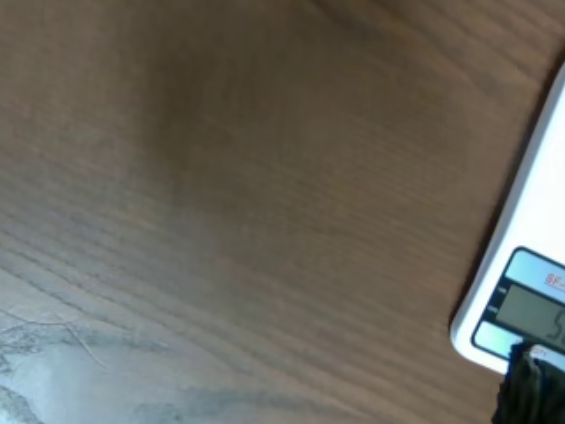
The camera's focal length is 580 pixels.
<question>Depth estimate for the point at x=27, y=16, please.</question>
<answer>254mm</answer>
<question>If you stretched a string from the point at x=309, y=113 straight to the point at x=55, y=78, how long would it be?</question>
<answer>123mm</answer>
<question>Could you work out the distance between the point at x=67, y=313 and the point at x=27, y=16?</question>
<answer>139mm</answer>
<question>How far is the point at x=67, y=313 from me, looking through this camera?</question>
<answer>262mm</answer>
<question>Find the distance between the point at x=36, y=242 and the camera.</question>
<answer>257mm</answer>
